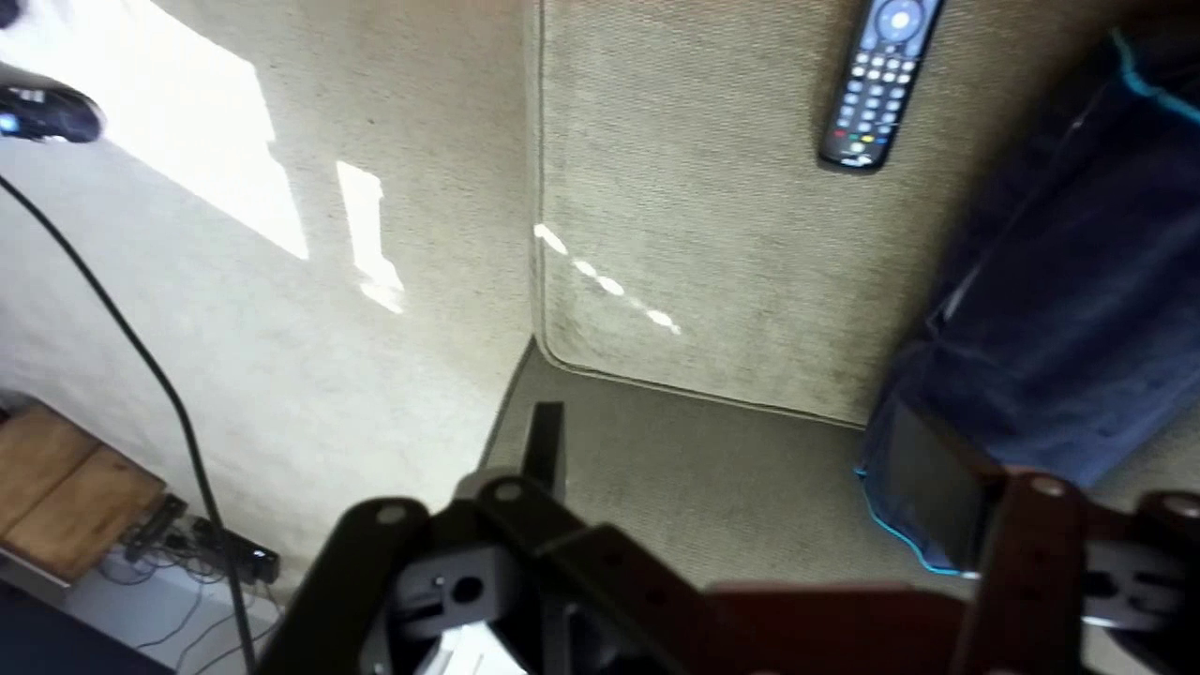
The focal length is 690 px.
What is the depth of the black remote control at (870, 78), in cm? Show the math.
Real span ≈ 4.6 cm
Opposite edges: (844, 70), (910, 92)
Apparent span = √((910 − 844)² + (92 − 70)²) = 70 px
Distance from the camera = focal length × real span / apparent span = 690 × 4.6 / 70 = 45.3 cm
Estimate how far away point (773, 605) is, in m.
0.094
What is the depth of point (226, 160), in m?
1.285
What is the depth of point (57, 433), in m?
2.302
